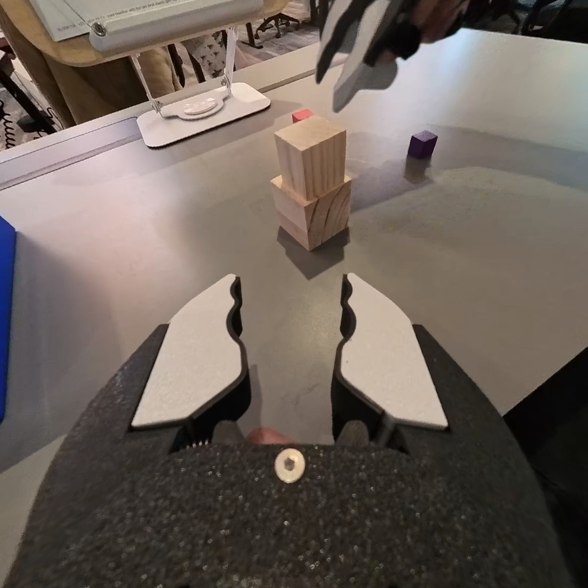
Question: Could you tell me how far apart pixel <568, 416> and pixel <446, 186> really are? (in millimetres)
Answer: 258 millimetres

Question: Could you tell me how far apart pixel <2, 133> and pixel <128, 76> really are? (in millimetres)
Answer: 1729 millimetres

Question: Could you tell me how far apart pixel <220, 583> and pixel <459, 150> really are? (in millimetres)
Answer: 389 millimetres

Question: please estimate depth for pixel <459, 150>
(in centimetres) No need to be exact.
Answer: 29 centimetres

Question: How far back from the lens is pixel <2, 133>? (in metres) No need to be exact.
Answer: 1.97 metres

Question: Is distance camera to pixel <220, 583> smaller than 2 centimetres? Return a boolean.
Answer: False

